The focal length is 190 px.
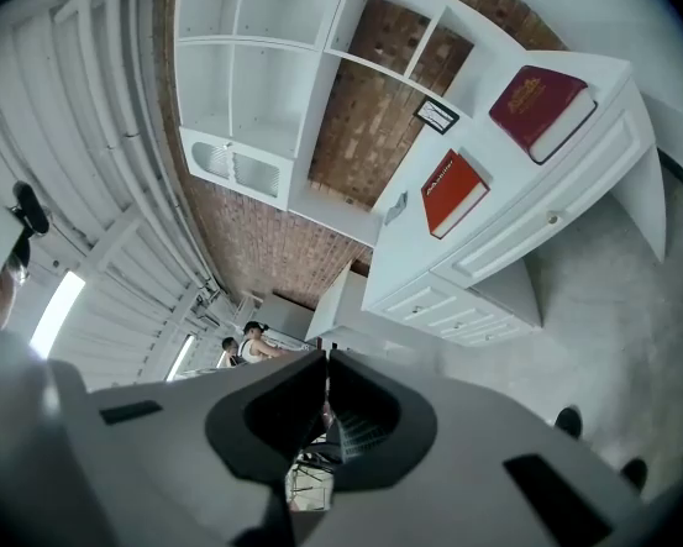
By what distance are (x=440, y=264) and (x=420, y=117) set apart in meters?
0.630

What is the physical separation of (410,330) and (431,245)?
122.1 centimetres

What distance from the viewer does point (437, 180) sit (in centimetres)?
49.3

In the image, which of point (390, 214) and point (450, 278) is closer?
point (450, 278)

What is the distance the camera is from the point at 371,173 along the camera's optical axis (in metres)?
0.969

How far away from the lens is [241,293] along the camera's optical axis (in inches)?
140.55

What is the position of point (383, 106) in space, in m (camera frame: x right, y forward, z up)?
(0.201, 0.663, 0.749)

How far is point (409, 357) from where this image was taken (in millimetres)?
1478

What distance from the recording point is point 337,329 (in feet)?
5.780

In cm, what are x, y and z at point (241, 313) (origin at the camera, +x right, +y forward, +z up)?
(-188.1, 324.7, -76.6)

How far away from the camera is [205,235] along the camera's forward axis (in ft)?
6.704

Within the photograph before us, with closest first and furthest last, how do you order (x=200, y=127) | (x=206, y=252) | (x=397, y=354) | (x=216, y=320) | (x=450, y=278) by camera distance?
(x=450, y=278), (x=200, y=127), (x=397, y=354), (x=206, y=252), (x=216, y=320)

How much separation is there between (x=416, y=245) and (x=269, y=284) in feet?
8.240

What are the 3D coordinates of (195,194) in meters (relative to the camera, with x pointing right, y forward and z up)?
(-1.427, 1.449, 0.767)

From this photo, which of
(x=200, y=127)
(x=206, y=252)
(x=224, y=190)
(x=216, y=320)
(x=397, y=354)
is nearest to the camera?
(x=200, y=127)

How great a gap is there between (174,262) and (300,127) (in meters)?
2.877

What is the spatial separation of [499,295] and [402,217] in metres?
0.491

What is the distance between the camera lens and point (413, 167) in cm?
79.8

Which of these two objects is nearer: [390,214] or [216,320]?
[390,214]

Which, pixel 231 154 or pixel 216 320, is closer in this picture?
pixel 231 154

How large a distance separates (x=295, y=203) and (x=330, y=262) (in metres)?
0.893

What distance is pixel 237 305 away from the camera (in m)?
4.323

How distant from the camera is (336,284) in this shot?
1809 millimetres
